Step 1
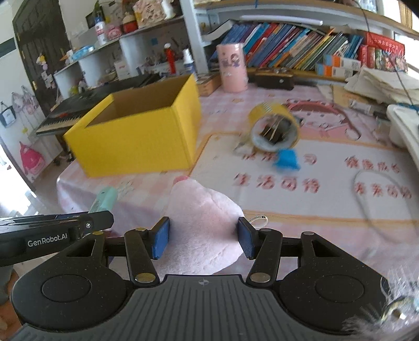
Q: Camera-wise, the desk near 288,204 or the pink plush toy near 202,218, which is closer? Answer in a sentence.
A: The nearer one is the pink plush toy.
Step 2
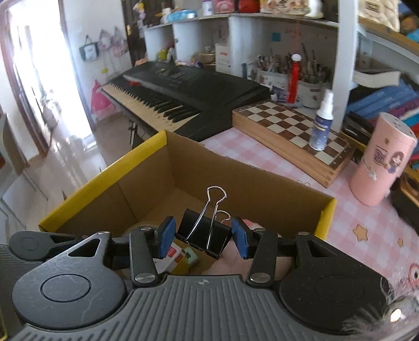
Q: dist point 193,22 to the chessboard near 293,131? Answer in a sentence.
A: It comes to 32.6 inches.
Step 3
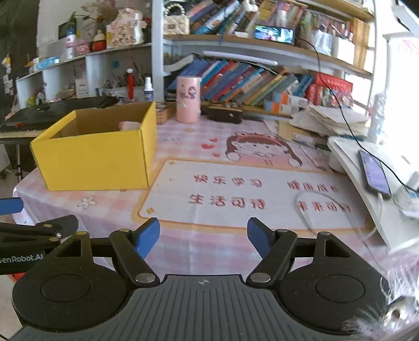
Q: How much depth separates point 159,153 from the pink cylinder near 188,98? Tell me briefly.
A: Estimated 5.5 inches.
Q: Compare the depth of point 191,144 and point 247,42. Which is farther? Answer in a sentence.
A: My answer is point 247,42.
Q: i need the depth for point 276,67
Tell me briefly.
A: Roughly 27.7 inches from the viewpoint.
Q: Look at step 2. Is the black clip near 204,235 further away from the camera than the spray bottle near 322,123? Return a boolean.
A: False
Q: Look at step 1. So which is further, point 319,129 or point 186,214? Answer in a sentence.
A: The more distant is point 319,129.
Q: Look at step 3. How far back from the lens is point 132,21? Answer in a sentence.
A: I'd estimate 22.1 inches.
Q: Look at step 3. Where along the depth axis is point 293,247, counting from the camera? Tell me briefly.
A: Maybe 2.9 inches.
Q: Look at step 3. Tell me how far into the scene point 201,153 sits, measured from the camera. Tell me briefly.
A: 18.9 inches from the camera.
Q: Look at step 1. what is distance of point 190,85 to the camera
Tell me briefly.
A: 15.0 inches or so.
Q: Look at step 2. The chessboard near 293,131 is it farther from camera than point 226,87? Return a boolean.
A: False
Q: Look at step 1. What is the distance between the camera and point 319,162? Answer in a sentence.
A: The depth is 11.4 inches.
